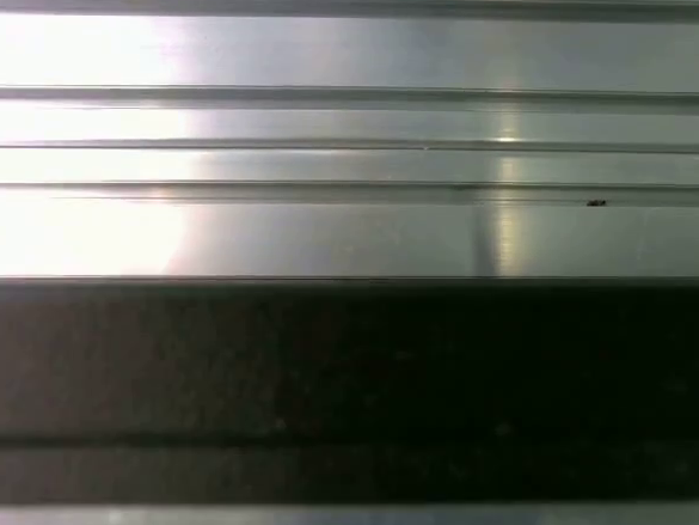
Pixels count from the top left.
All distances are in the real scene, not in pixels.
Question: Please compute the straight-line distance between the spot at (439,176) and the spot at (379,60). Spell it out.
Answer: fifty-five millimetres

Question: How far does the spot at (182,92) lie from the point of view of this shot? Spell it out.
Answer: two hundred millimetres

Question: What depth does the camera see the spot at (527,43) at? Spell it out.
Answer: two hundred three millimetres

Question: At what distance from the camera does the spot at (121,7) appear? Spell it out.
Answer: two hundred millimetres

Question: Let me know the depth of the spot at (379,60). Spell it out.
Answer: two hundred one millimetres

